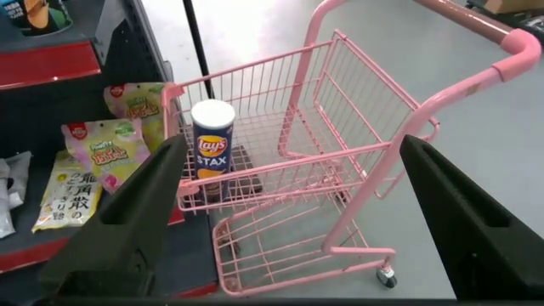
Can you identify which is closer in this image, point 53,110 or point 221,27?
point 53,110

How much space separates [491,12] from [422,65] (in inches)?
33.11

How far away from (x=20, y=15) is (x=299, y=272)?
3.457 ft

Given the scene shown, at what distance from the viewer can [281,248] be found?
1.120 metres

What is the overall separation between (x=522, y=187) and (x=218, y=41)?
2.185 meters

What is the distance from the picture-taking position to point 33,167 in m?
0.772

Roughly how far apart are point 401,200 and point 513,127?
0.946 metres

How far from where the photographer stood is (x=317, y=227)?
1.195 meters

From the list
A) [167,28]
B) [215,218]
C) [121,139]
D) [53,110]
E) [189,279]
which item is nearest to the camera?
[121,139]

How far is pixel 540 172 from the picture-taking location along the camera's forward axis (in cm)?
142.8

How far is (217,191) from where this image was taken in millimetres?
508

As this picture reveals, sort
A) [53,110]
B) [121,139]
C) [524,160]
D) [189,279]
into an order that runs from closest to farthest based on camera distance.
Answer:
[121,139] < [53,110] < [189,279] < [524,160]

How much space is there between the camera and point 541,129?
1.615 meters

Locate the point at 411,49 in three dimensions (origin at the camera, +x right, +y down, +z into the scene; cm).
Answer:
(118.1, -86.3, 229.7)

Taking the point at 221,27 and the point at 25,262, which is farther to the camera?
the point at 221,27

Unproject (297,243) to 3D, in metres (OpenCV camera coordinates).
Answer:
(0.115, 0.367, 1.132)

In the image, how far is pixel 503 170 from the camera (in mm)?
1442

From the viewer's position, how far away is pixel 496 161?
1.481m

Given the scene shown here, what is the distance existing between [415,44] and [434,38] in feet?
0.726

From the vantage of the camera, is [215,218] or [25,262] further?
[215,218]

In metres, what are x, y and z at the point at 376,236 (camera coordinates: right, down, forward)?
(0.467, 0.363, 1.208)

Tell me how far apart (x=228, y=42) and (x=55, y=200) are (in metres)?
1.880

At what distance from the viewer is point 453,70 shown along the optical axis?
2.097 metres
